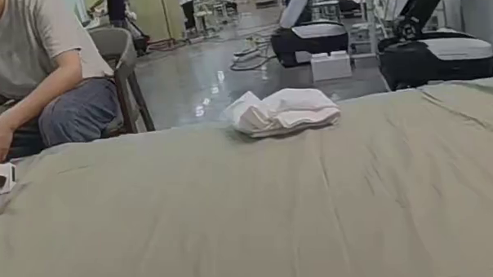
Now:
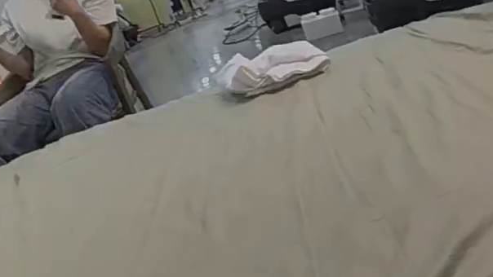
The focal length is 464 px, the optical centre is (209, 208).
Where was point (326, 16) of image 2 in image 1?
[337, 59]
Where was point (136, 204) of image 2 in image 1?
[129, 235]
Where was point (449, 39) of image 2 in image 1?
[461, 110]
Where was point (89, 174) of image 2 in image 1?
[84, 192]
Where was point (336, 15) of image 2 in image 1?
[347, 59]
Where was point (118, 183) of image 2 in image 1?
[113, 208]
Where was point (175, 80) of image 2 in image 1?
[178, 99]
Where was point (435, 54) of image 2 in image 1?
[446, 125]
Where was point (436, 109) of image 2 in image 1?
[441, 185]
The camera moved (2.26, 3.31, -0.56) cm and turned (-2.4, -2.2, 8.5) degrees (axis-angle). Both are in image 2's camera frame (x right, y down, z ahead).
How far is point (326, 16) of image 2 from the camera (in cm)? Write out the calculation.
Same point in image 1: (337, 59)
Lens distortion: too large to triangulate
Estimated depth ≈ 330.5 cm
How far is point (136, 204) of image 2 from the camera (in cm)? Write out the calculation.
Same point in image 1: (129, 235)
Lens distortion: small
Corrected for the turn = (129, 235) rotated by (2.4, 2.2, -8.5) degrees = (151, 226)
Shift in y = 226 − 204 = 22 px
Pixels from centre = 226 − 208 = 18 px
Depth = (focal length × move down − pixels from centre × move ahead) ÷ shift = (464 × 3.31 − 18 × (-0.56)) ÷ 22 = (1535.84 − (-10.08)) ÷ 22 = 1545.92 ÷ 22 = 70.3 cm
